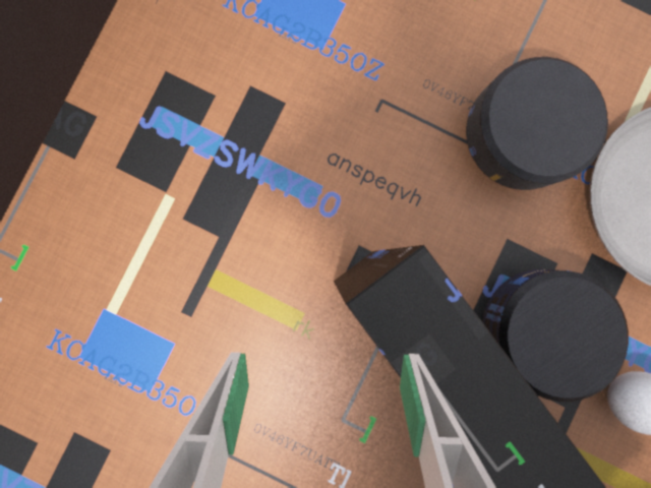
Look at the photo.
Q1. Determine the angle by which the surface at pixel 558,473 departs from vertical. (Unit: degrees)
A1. 90

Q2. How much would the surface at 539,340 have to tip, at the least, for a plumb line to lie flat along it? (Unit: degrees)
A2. 90

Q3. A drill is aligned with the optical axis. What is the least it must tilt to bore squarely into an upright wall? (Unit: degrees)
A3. 88

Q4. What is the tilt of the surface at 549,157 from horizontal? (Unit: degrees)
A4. 0

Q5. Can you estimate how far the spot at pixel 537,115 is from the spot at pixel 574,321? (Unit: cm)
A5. 14

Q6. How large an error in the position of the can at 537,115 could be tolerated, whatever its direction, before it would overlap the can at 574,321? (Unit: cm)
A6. 6

